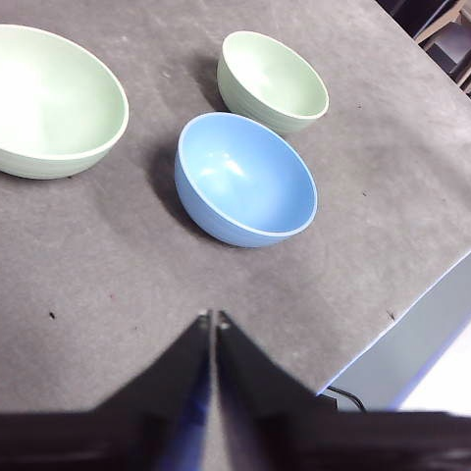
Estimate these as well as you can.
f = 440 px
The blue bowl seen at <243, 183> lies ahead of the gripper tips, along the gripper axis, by 32 cm.
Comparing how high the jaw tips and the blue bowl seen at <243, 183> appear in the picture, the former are lower.
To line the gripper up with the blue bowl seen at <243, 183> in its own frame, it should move 3 cm to the right and 4 cm down.
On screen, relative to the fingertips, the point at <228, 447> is lower.
